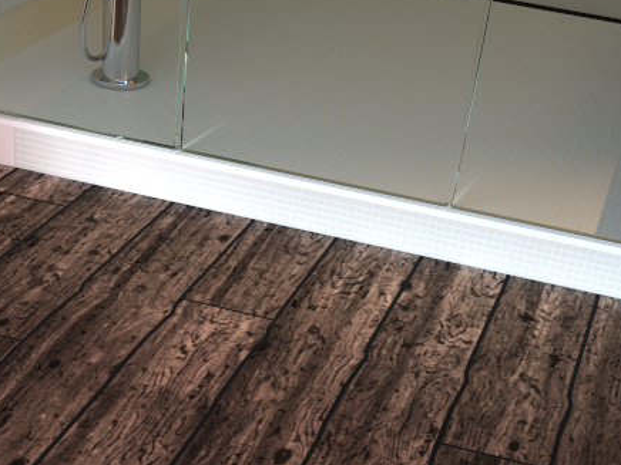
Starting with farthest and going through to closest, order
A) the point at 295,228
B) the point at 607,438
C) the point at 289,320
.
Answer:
the point at 295,228 > the point at 289,320 > the point at 607,438

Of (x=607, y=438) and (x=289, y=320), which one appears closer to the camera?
(x=607, y=438)

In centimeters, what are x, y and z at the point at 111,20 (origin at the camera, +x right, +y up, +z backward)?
(-46, 49, -300)

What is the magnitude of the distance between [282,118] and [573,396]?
3.16ft

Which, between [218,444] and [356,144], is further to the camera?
[356,144]

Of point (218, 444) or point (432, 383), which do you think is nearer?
point (218, 444)

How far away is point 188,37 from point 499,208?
819 mm

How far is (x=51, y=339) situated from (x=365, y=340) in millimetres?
640

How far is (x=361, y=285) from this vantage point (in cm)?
285

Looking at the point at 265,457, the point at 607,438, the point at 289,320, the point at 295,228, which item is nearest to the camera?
the point at 265,457

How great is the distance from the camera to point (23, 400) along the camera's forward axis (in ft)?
7.64

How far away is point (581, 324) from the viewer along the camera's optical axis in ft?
9.11

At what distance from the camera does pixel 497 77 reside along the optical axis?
9.10 feet

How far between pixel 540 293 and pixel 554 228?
0.51 feet

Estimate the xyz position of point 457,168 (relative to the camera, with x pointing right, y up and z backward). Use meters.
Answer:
(0.34, 0.15, -2.91)

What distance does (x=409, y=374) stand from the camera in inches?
99.6

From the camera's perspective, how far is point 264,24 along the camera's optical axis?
114 inches

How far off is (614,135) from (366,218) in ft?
2.01

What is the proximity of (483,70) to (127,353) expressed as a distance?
38.9 inches

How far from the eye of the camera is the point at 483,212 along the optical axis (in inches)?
116

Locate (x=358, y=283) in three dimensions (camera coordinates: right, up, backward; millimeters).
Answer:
(108, -117, -2853)

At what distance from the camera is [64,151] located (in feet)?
10.4

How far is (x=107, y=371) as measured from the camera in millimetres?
2438
